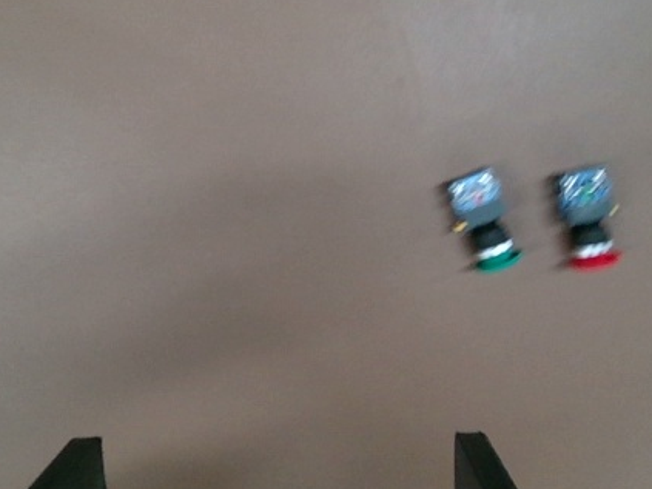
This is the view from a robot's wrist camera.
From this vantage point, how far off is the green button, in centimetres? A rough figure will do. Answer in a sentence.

Looking through the camera, the green button is about 47 cm away.

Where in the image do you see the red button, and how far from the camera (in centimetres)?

(586,227), 46 cm

